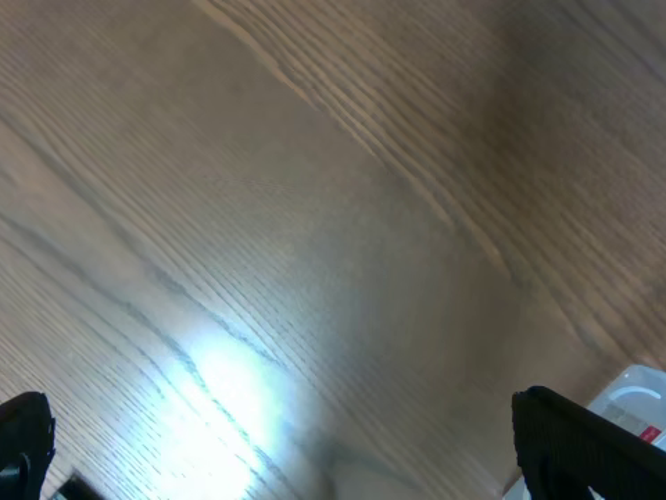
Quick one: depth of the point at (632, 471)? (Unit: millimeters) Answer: 69 mm.
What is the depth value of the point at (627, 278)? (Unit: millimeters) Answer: 388 mm.
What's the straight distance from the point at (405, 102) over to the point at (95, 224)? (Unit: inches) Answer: 11.4 in.
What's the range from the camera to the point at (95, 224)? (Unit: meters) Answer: 0.383 m.
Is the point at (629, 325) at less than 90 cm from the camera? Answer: Yep.
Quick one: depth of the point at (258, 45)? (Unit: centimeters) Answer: 38.3 cm.
